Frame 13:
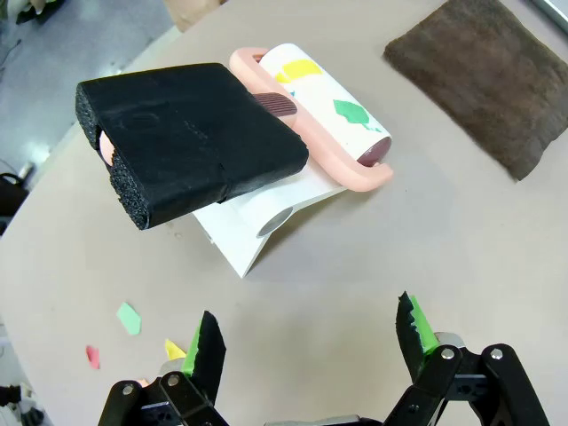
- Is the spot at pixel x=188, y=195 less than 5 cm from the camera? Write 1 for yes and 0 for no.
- 0
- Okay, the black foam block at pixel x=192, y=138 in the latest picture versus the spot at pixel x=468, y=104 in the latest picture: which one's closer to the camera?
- The black foam block at pixel x=192, y=138 in the latest picture is nearer the lens.
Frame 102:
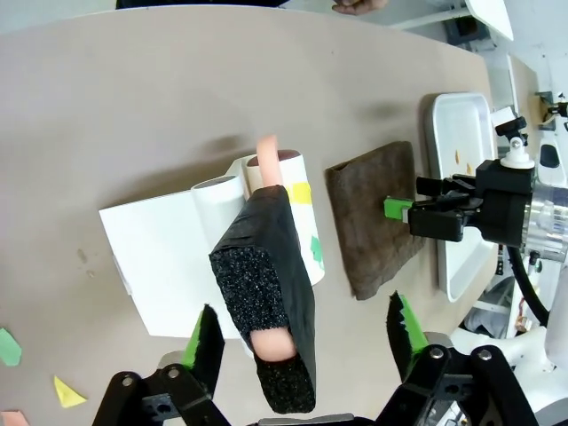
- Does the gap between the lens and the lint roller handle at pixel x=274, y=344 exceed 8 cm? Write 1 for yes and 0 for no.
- 1
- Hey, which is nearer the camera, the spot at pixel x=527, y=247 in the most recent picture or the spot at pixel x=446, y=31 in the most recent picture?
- The spot at pixel x=527, y=247 in the most recent picture, I think.
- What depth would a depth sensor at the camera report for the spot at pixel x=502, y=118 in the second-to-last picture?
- Close to 21.3 cm.
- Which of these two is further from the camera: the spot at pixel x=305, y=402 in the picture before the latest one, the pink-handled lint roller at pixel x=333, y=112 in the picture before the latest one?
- The spot at pixel x=305, y=402 in the picture before the latest one sits farther back.
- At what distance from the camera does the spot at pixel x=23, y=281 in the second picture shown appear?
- Close to 16.3 cm.
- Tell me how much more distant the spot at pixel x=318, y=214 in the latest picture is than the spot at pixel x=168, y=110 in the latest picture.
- 10.9 cm farther.
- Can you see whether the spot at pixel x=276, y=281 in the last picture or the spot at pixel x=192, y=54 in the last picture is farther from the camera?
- The spot at pixel x=192, y=54 in the last picture is the more distant one.
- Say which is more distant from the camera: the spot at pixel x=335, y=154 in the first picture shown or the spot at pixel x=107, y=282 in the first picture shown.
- Looks like the spot at pixel x=107, y=282 in the first picture shown.
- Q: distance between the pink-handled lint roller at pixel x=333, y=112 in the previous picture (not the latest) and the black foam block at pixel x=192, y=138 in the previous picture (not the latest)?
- My estimate is 9.9 cm.
